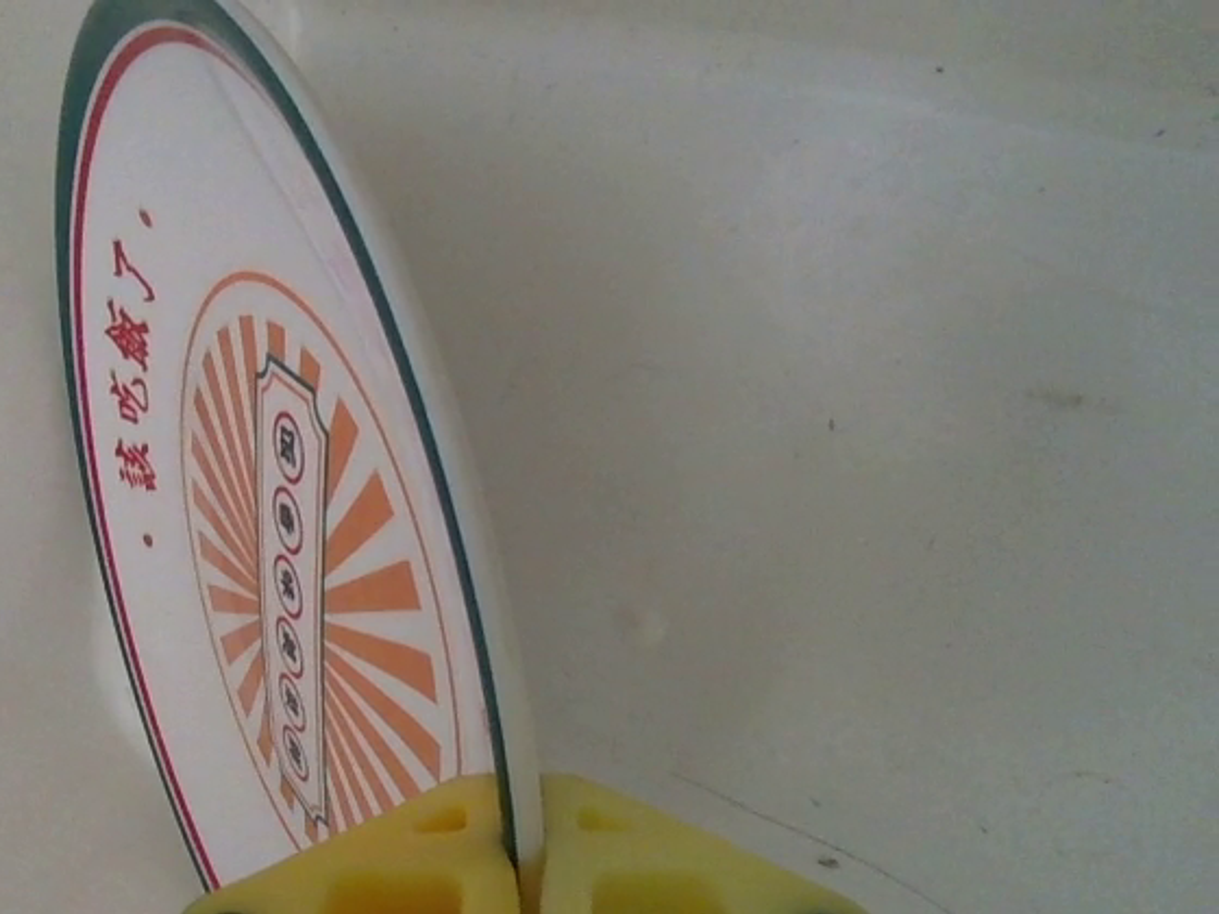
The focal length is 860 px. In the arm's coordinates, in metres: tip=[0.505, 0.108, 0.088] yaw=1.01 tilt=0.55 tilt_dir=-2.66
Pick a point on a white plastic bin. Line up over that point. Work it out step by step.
White plastic bin: at (871, 392)
Where the gripper would land: (699, 653)
Error right in the image ≈ 0.024 m
Error up in the image ≈ 0.046 m
Image right, in the arm's axes = (cos(yaw), sin(yaw)) = (cos(1.01), sin(1.01)) = (0.532, 0.847)
Image up, in the arm's axes = (-sin(yaw), cos(yaw)) = (-0.847, 0.532)
Move = error right × image right + error up × image up = 0.024 × (0.532, 0.847) + 0.046 × (-0.847, 0.532) = (-0.026, 0.045) m
New position = tip + move = (0.505, 0.108) + (-0.026, 0.045) = (0.479, 0.153) m
Length of the move = √((-0.026)² + 0.045²) = 0.052 m
Lined up to begin with (within 0.02 m)? 0.052 ≥ 0.02, so no
